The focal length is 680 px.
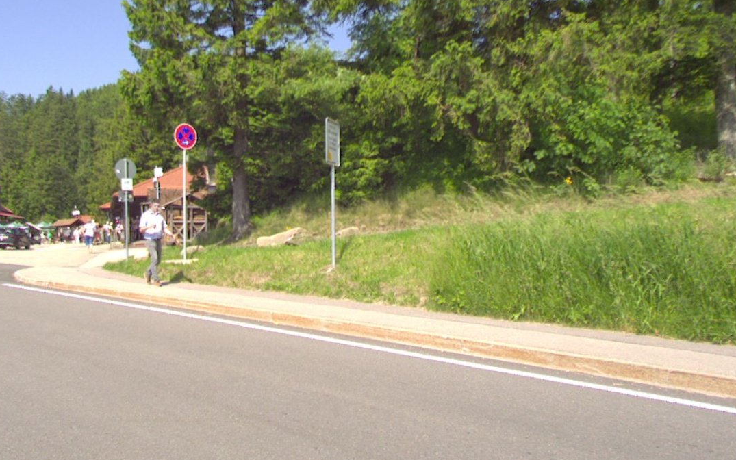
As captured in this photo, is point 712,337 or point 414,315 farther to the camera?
point 414,315

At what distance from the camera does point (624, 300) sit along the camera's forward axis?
934 centimetres

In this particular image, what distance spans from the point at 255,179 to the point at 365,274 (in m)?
13.0

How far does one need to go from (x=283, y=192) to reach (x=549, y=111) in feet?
31.5

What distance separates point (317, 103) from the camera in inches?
878

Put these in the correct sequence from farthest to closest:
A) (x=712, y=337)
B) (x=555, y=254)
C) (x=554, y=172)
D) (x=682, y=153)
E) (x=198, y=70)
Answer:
1. (x=198, y=70)
2. (x=554, y=172)
3. (x=682, y=153)
4. (x=555, y=254)
5. (x=712, y=337)

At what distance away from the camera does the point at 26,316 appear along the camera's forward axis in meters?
9.68

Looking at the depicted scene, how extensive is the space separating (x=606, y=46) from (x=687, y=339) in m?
12.4

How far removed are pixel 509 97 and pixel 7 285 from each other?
12683mm

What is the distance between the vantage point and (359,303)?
37.5ft

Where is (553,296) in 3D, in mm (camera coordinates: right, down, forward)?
(2443, 857, 9785)

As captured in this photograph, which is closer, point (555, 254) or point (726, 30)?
point (555, 254)

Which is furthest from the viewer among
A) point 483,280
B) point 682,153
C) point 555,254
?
point 682,153

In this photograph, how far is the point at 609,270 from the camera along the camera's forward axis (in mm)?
9488

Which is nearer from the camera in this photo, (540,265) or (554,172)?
(540,265)

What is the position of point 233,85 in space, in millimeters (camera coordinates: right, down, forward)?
(-4037, -4232, 20042)

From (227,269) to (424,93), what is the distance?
23.3 ft

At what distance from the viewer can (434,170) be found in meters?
20.4

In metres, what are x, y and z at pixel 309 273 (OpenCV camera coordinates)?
(-1.11, 0.78, 12.70)

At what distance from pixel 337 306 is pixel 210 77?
32.8 ft

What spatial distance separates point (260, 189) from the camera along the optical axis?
2495 centimetres

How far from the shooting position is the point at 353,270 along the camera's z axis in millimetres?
12436

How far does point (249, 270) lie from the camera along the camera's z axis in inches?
542
